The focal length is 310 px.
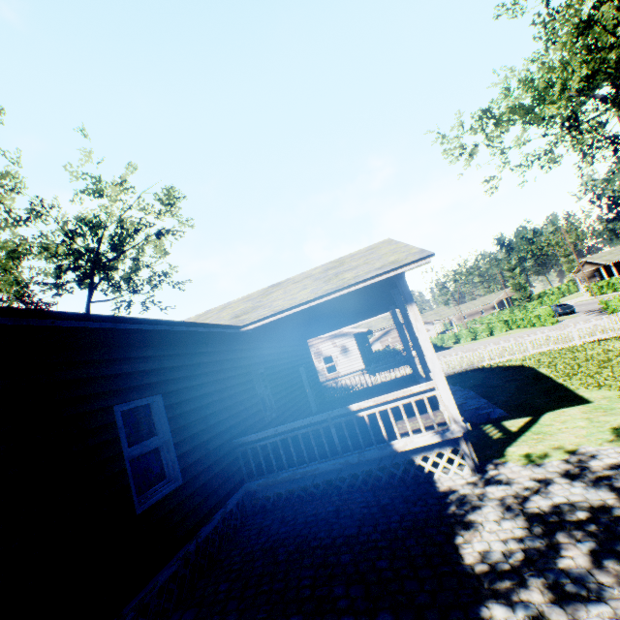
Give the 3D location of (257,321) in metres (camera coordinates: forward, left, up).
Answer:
(6.81, 1.16, -0.24)

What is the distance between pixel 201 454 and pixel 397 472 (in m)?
4.03

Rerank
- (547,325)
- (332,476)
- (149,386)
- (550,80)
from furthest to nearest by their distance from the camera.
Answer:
(547,325), (550,80), (332,476), (149,386)

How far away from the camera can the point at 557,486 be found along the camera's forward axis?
5039 millimetres

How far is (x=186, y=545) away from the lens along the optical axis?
505 centimetres

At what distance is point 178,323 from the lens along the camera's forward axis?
4816 millimetres

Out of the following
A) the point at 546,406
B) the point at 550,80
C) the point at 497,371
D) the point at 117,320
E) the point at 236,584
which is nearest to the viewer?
the point at 117,320

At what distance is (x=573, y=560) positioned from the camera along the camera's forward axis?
3584mm

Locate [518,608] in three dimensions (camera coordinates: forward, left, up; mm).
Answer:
(3170, -2135, -3056)

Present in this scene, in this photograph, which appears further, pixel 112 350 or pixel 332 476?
pixel 332 476

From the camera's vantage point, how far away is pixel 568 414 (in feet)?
25.6

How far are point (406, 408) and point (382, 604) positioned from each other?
6301 millimetres

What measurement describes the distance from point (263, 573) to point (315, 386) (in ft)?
36.6

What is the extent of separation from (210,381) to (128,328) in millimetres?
3721

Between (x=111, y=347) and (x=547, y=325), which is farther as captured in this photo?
(x=547, y=325)

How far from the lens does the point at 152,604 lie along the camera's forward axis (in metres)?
4.32

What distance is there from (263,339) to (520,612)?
28.3 ft

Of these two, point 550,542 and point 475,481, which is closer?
point 550,542

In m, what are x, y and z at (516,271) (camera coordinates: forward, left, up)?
(71.94, -48.00, 8.88)

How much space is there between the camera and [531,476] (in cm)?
553

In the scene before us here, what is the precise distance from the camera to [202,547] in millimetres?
5500

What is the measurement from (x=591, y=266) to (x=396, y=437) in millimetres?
69895

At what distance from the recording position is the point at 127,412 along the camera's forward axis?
805cm
